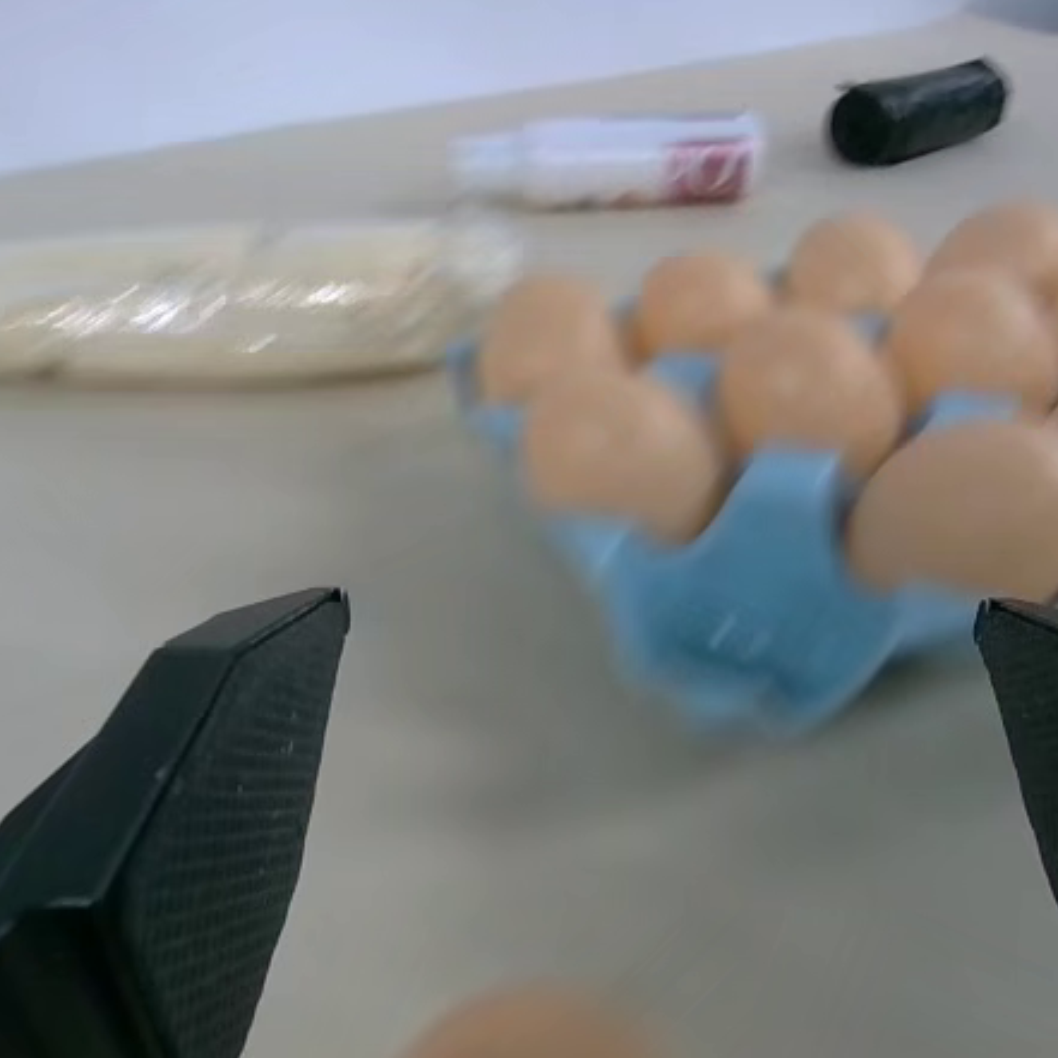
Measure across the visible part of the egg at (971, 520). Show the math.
Physical size ≈ 3.2 cm
Edges: (966, 593), (979, 420)
Apparent size = sqrt((979 - 966)^2 + (593 - 420)^2) = 173 px
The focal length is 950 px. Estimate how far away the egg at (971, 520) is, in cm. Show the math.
Distance = focal length * physical size / apparent size = 950 * 3.2 / 173 = 17.6 cm
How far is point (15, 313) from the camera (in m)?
0.260
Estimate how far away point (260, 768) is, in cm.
7.7
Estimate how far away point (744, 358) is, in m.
0.193
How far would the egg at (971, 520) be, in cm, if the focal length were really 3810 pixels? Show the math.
Distance = focal length * physical size / apparent size = 3810 * 3.2 / 173 = 70.5 cm
